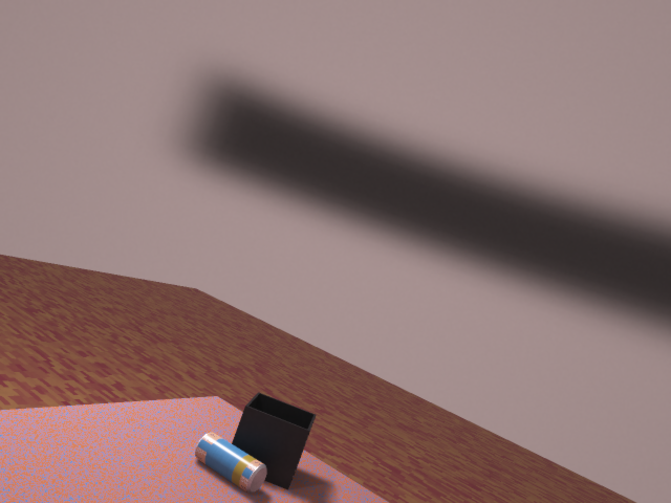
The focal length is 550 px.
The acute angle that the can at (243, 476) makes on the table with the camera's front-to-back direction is 62°.
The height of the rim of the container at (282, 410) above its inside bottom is 0.114 m.
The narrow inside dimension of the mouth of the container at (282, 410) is 0.106 m.
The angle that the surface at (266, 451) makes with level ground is 90°.
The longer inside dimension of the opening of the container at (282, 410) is 0.121 m.
